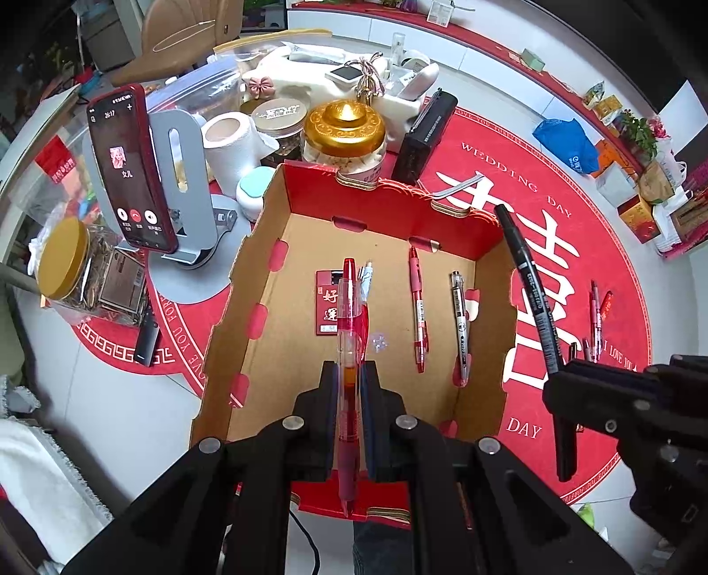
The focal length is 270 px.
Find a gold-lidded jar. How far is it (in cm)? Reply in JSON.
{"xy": [345, 128], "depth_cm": 24.4}
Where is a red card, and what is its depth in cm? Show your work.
Location: (327, 304)
Edge pixels: (328, 270), (328, 335)
Apparent size = 335 − 270 = 65 px
True size ≈ 7.0 cm
Depth = focal length × true size / apparent size = 270 × 7.0 / 65 = 29.1 cm
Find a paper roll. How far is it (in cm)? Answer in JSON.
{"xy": [230, 141], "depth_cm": 22.8}
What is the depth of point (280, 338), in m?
0.279
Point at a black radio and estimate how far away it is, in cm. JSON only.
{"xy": [424, 141], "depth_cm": 25.9}
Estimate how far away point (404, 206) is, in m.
0.261
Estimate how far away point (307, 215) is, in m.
0.313
